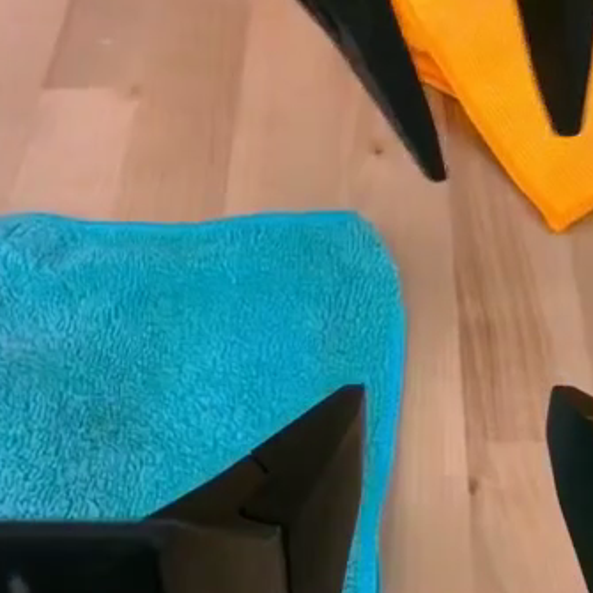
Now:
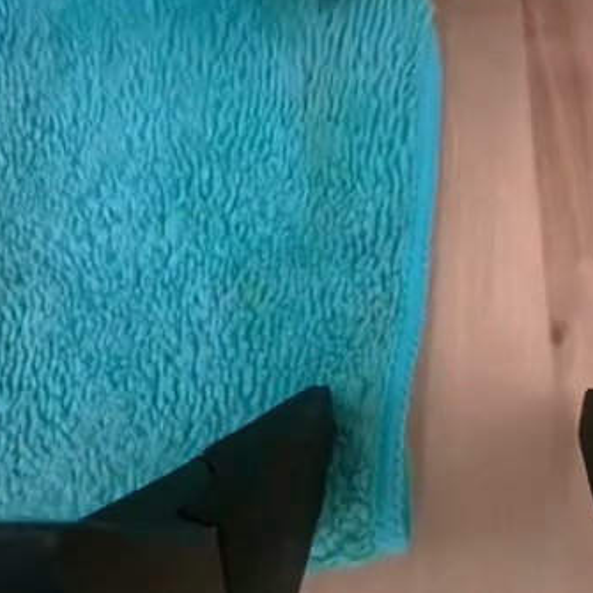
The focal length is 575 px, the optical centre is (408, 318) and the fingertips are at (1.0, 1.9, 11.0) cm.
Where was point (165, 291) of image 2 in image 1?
[232, 455]
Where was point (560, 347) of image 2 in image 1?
[474, 496]
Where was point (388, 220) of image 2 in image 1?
[371, 413]
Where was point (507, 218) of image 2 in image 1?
[443, 414]
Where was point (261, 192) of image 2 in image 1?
[294, 395]
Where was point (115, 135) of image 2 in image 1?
[206, 356]
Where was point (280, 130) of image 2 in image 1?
[307, 356]
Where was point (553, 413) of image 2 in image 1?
[471, 540]
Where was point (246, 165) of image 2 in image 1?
[286, 377]
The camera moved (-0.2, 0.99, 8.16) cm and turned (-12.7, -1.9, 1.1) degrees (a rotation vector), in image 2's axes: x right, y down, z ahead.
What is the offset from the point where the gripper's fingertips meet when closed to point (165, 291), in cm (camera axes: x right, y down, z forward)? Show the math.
Same point in image 1: (232, 455)
Lens distortion: small
Corrected for the turn = (232, 455) rotated by (12.7, 1.9, -1.1) degrees = (259, 327)
Disparity in x = 259 − 165 = 94 px
Pixels from centre = 259 − 408 = -149 px
Depth = (focal length × move right − pixels from centre × move ahead) ÷ disparity = (575 × (-0.2) − (-149) × 8.16) ÷ 94 = (-115 − (-1215.84)) ÷ 94 = 1100.84 ÷ 94 = 11.7 cm
Right of the camera = (x − centre x) × depth ÷ focal length = (165 − 408) × 11.7 ÷ 575 = -4.9 cm
Down from the camera = (y − centre y) × depth ÷ focal length = (291 − 318) × 11.7 ÷ 575 = -0.5 cm
From the fingertips = (right, down, depth) − fingertips = (-4.9, -0.5, 11.7) − (1.0, 1.9, 11.0) = (-5.9, -2.4, 0.7) cm
Between the fingers? no
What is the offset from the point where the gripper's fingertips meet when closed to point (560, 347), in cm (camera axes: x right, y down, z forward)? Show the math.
Same point in image 1: (474, 496)
Lens distortion: small
Corrected for the turn = (474, 496) rotated by (12.7, 1.9, -1.1) degrees = (492, 362)
Disparity in x = 492 − 560 = -68 px
Pixels from centre = 492 − 408 = 84 px
Depth = (focal length × move right − pixels from centre × move ahead) ÷ disparity = (575 × (-0.2) − 84 × 8.16) ÷ (-68) = (-115 − 685.44) ÷ (-68) = -800.44 ÷ (-68) = 11.8 cm
Right of the camera = (x − centre x) × depth ÷ focal length = (560 − 408) × 11.8 ÷ 575 = 3.1 cm
Down from the camera = (y − centre y) × depth ÷ focal length = (347 − 318) × 11.8 ÷ 575 = 0.6 cm
From the fingertips = (right, down, depth) − fingertips = (3.1, 0.6, 11.8) − (1.0, 1.9, 11.0) = (2.1, -1.3, 0.8) cm
Between the fingers? maybe
